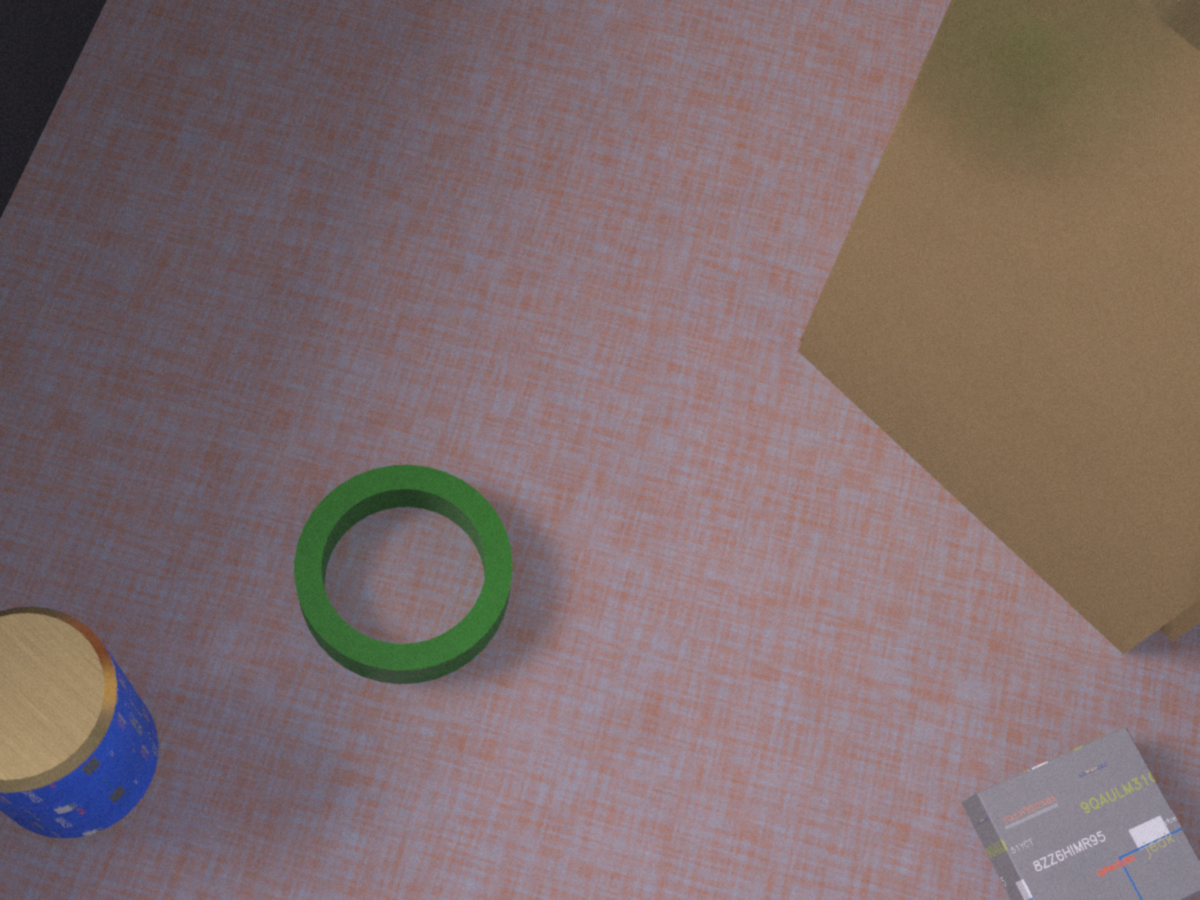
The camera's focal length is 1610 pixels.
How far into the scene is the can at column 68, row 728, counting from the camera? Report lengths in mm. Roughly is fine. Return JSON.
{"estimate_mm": 621}
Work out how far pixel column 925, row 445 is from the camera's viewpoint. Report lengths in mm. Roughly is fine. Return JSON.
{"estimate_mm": 803}
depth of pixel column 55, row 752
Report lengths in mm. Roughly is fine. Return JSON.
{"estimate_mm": 617}
